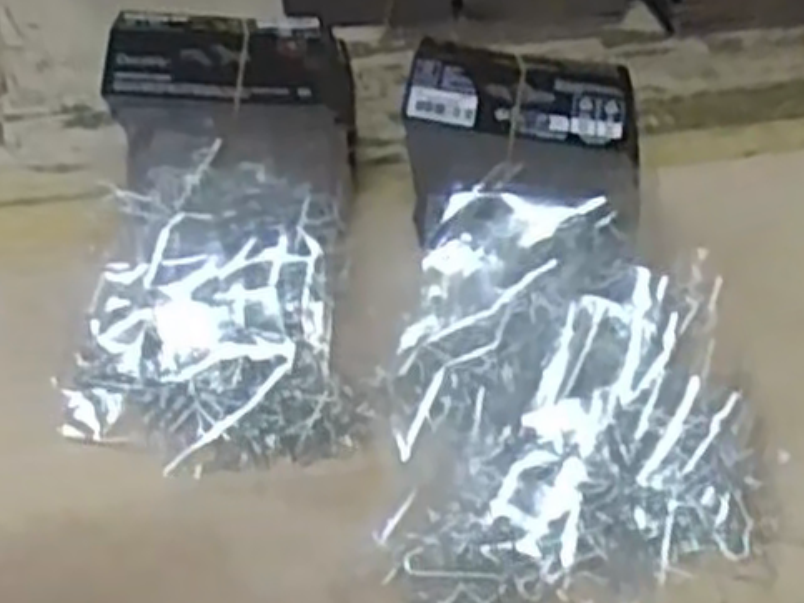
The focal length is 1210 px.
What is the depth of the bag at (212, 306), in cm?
50.6
